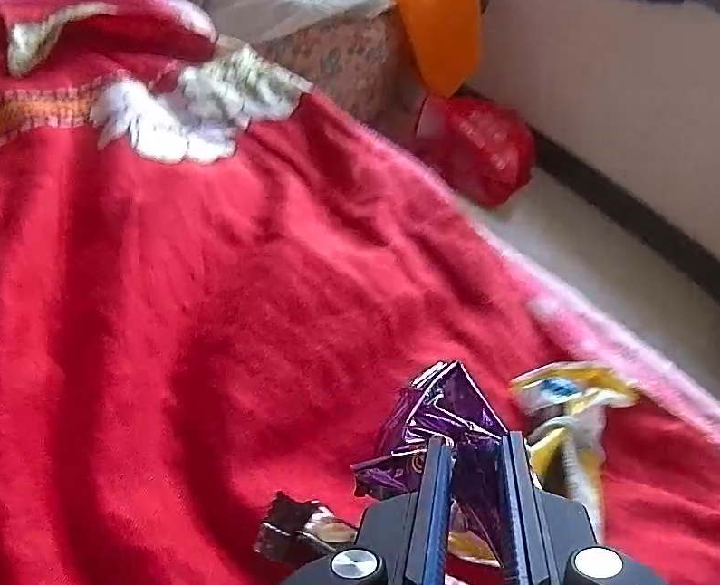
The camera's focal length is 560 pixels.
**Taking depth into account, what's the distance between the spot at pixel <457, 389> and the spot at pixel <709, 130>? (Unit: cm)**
133.2cm.

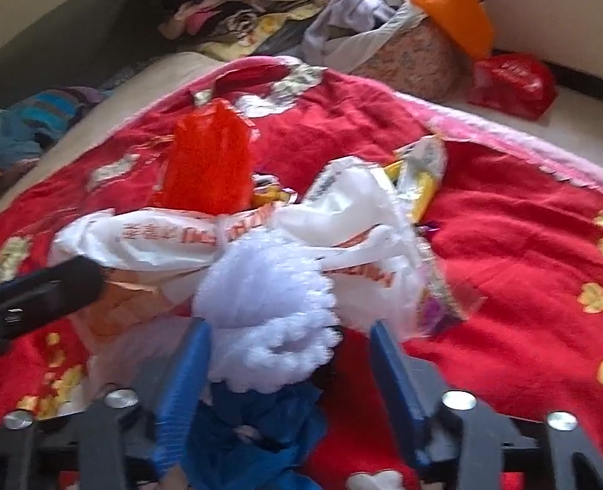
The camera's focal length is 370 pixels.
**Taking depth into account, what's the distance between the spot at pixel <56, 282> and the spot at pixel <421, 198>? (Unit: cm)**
21.2cm.

